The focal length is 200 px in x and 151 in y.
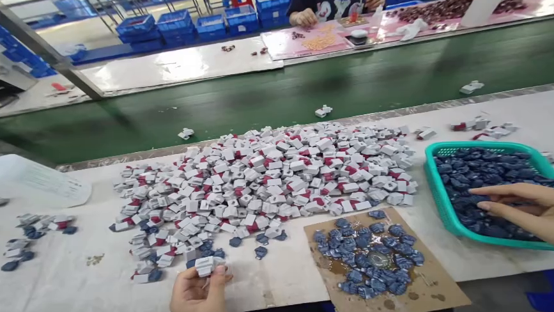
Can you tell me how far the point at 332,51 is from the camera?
799 millimetres

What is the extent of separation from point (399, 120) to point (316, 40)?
2.108ft

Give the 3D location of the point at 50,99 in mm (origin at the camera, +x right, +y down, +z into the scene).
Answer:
(-891, -288, 806)

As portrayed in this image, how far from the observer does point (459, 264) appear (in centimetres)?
26.5

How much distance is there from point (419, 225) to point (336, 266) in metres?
0.159

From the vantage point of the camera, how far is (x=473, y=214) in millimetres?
282

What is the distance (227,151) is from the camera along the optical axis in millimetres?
387

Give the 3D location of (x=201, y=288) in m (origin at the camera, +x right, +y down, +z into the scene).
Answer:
(-0.101, 0.236, 0.236)

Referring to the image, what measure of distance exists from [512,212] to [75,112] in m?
1.150

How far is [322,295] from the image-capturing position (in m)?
0.245

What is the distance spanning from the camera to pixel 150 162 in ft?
1.505

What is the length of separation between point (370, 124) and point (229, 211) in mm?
381

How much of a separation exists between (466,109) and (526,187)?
0.341m

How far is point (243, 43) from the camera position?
969mm

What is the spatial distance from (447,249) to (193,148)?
51.5cm

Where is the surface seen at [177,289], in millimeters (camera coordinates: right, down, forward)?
(-120, 212, 210)

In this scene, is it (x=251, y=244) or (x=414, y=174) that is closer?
(x=251, y=244)

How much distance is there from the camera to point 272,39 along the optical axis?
3.122 ft

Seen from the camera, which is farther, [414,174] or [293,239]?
[414,174]

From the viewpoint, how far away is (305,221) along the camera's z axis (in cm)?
33.1
